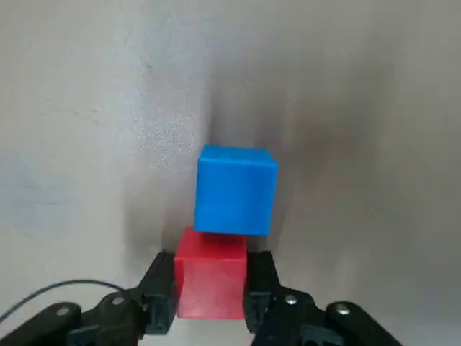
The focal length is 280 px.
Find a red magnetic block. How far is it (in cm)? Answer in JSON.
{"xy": [212, 284], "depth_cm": 12.6}
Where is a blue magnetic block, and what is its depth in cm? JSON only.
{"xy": [234, 192], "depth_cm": 12.6}
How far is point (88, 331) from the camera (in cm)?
9.0
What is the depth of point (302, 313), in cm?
9.6
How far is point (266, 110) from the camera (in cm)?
15.0
